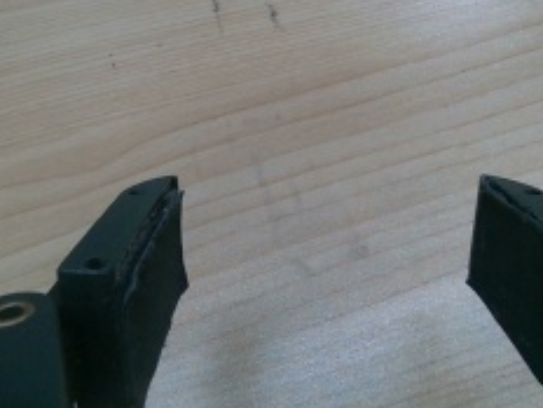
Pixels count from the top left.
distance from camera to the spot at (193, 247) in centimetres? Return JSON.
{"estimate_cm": 14.9}
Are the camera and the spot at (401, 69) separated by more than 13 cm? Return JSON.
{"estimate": true}
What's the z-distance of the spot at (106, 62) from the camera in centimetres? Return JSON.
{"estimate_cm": 19.0}
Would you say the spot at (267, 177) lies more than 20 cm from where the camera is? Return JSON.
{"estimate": false}
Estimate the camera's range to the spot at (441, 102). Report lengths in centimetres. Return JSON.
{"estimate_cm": 16.6}
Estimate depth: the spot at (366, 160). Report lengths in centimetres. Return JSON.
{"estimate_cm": 15.8}
